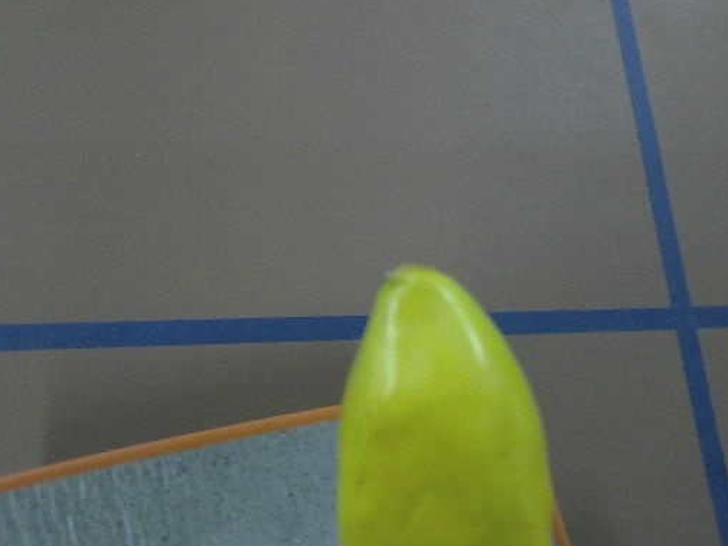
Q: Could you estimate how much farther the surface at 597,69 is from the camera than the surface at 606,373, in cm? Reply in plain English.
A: The gap is 4.4 centimetres.
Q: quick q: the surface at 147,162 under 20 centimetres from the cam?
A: no
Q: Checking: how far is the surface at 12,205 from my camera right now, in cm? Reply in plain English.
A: I'd say 26.7 centimetres.
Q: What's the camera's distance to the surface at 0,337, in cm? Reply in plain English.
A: The camera is 25.2 centimetres from the surface at 0,337.
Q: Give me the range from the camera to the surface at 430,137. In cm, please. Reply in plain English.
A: About 29.9 centimetres.
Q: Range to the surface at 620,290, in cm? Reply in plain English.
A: About 29.0 centimetres from the camera.
